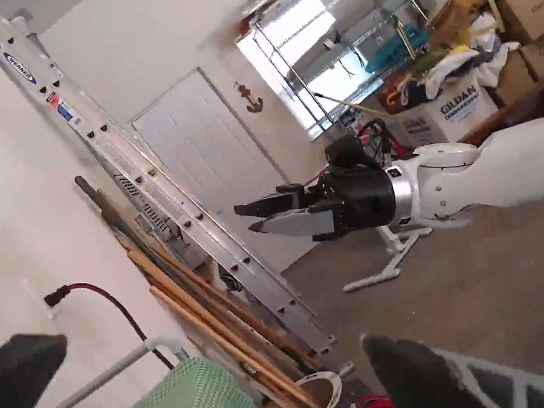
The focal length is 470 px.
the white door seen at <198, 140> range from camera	429.9 centimetres
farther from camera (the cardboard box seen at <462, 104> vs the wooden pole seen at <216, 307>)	the cardboard box
